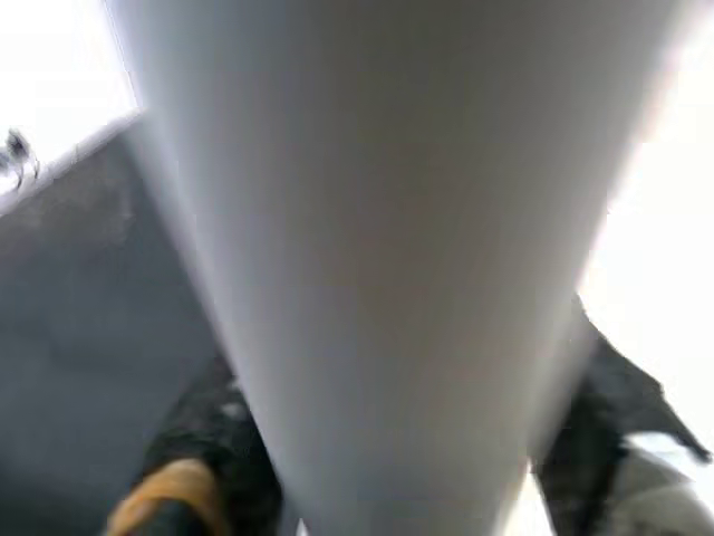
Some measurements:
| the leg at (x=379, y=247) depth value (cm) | 4.5 |
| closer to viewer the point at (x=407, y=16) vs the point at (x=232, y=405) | point at (x=407, y=16) |
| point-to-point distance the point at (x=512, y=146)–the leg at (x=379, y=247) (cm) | 1.5 |
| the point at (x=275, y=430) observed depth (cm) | 5.9 |
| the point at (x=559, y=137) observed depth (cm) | 4.2 |
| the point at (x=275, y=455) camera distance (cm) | 6.2 |
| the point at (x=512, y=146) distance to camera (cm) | 4.1 |
